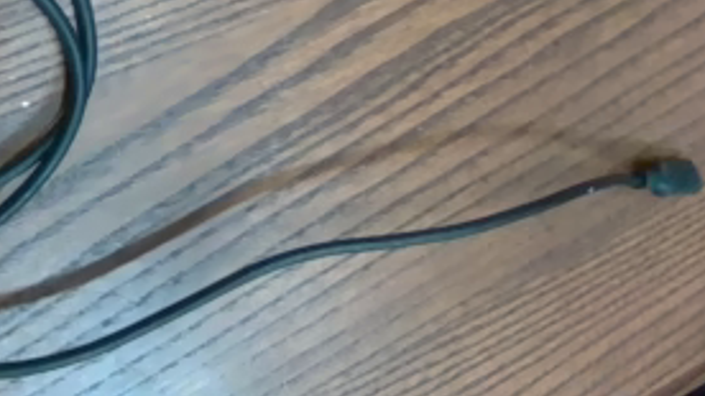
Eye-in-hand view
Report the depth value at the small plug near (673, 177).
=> about 29.5 centimeters
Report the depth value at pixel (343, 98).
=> about 23.3 centimeters
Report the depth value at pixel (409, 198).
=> about 25.6 centimeters
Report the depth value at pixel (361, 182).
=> about 24.5 centimeters
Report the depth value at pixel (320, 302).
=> about 25.3 centimeters
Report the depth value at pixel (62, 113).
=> about 19.7 centimeters
